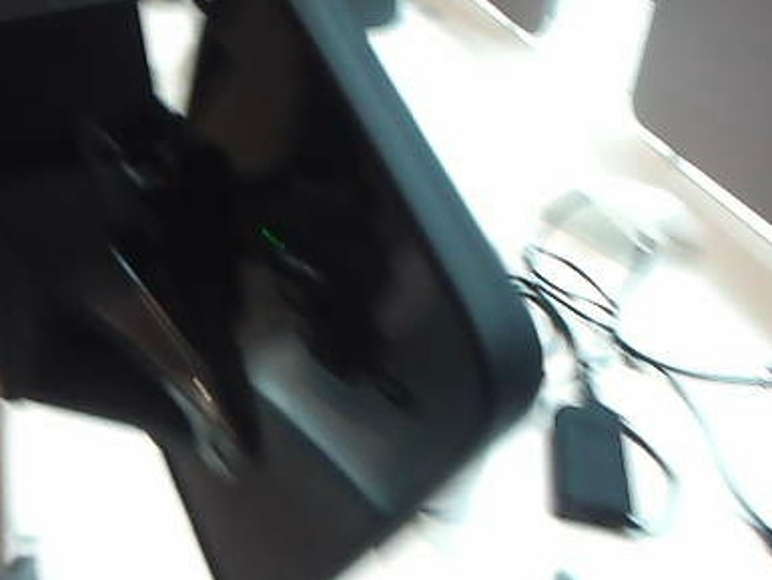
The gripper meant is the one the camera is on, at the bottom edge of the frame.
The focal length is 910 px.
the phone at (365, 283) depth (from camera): 125mm.
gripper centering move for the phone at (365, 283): 7mm to the right, then 9mm up.
